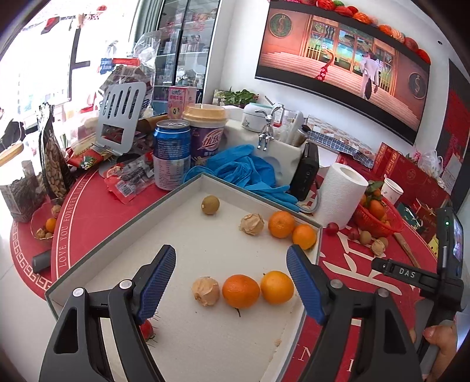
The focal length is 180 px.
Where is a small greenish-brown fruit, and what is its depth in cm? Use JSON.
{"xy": [210, 204], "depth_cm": 25.6}
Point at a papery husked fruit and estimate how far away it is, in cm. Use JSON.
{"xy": [206, 291], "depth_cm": 14.5}
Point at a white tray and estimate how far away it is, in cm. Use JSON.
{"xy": [125, 229], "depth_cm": 17.8}
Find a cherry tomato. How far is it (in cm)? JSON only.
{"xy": [147, 329], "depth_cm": 11.2}
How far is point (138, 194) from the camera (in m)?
0.273
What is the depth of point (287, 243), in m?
0.241
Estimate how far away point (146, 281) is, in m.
0.072
